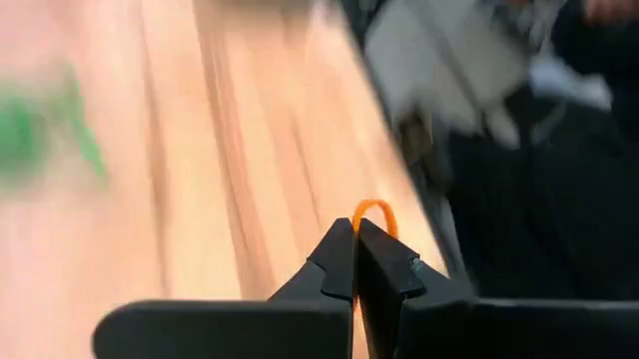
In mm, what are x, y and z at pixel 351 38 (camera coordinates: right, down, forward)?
(39, -191, 426)

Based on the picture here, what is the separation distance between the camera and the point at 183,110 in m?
0.265

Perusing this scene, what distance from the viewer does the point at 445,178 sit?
30.5 centimetres

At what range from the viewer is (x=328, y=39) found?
0.402m

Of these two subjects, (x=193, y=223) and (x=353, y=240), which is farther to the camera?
(x=193, y=223)

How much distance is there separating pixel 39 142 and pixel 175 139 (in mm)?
82

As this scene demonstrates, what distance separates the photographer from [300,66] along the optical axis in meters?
0.353

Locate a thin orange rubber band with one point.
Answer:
[372, 210]

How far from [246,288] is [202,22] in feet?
0.880

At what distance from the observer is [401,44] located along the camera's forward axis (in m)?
2.066

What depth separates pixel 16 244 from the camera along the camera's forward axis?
17.7 centimetres

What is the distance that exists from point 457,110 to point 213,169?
195.1cm

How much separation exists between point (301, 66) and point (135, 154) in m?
0.198

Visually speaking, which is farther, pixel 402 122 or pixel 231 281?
pixel 402 122

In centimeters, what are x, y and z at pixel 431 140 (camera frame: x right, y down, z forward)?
(10.3, -4.0, 30.5)

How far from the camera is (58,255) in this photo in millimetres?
182

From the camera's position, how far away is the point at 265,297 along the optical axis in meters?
0.216

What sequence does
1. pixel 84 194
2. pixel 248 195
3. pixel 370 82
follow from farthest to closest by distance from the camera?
pixel 370 82 > pixel 248 195 > pixel 84 194
